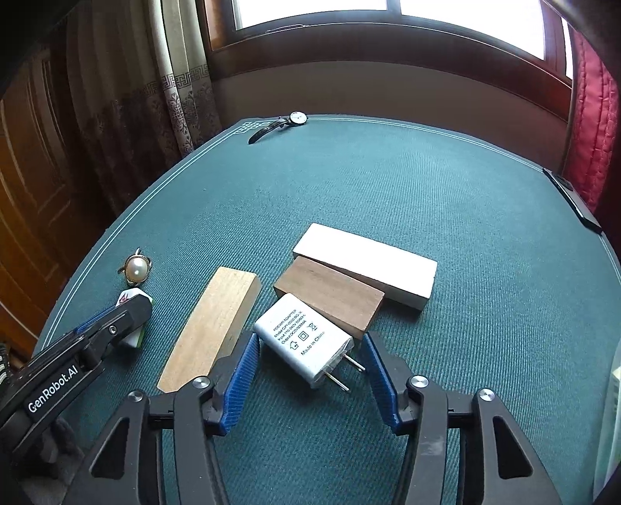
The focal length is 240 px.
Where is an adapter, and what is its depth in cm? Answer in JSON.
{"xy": [300, 335], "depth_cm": 11.2}
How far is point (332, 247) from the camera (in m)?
0.153
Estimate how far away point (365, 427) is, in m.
0.099
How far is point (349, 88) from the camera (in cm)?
46.9
